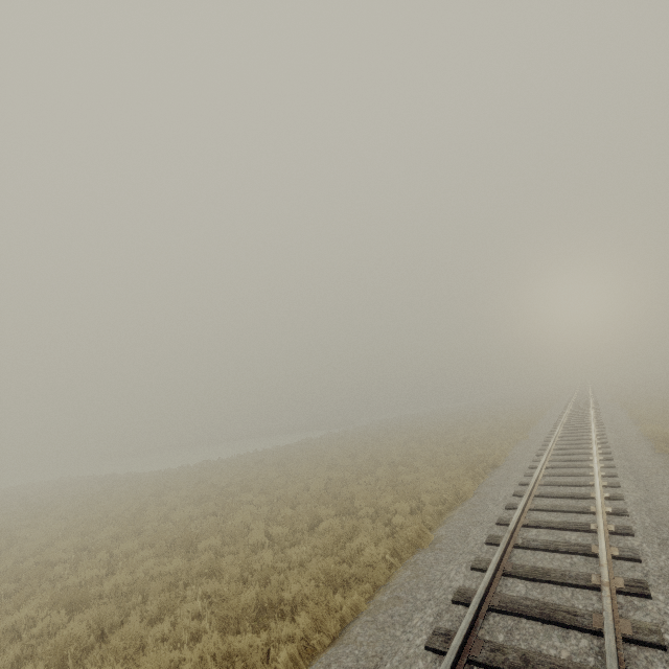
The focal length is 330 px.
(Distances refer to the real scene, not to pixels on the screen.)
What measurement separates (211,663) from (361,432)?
110 feet

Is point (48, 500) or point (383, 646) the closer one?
point (383, 646)

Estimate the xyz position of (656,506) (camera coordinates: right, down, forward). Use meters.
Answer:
(7.63, 4.07, 7.92)

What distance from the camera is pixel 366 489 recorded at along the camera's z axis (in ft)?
45.8

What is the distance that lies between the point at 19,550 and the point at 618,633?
19.0 metres

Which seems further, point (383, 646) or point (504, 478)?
point (504, 478)

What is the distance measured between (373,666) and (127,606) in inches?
246

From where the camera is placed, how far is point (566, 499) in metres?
8.78

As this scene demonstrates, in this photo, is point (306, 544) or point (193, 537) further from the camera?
point (193, 537)

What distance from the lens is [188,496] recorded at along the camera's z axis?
1762 centimetres

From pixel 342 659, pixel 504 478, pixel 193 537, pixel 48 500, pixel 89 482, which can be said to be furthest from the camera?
pixel 89 482

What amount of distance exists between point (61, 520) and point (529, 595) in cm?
2221

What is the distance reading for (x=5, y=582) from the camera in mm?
9945

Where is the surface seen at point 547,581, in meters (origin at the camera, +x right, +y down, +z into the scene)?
(3.43, 3.98, 5.39)

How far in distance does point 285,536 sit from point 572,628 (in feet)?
25.7

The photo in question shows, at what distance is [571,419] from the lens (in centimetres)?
2197

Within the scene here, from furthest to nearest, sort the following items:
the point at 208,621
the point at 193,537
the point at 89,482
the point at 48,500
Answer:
the point at 89,482, the point at 48,500, the point at 193,537, the point at 208,621

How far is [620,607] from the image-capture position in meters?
4.62

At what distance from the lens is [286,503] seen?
13.0 m

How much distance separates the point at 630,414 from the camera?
71.4 feet

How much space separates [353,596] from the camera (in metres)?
6.41
